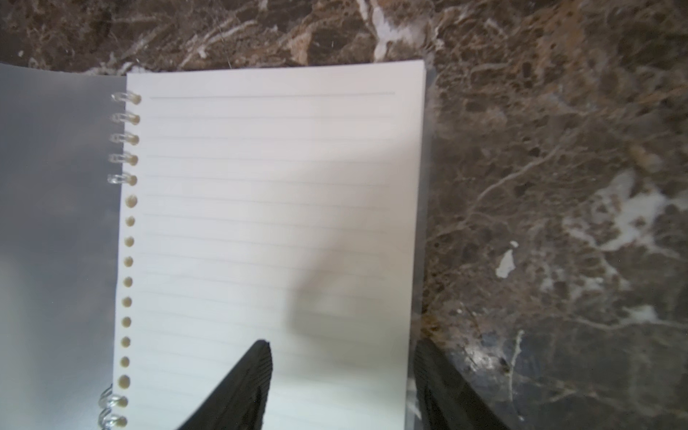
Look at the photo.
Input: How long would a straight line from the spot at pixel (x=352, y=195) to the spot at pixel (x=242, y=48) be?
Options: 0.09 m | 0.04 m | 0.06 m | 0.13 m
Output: 0.09 m
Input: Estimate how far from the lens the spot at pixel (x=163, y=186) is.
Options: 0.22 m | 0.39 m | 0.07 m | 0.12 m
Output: 0.12 m
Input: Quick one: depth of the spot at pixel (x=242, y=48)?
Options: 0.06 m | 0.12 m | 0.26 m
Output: 0.12 m
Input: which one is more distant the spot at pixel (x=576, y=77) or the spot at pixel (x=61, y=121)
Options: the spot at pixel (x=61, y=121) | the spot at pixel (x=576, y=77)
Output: the spot at pixel (x=61, y=121)
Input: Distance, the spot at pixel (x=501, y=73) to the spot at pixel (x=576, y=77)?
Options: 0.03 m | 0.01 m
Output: 0.03 m
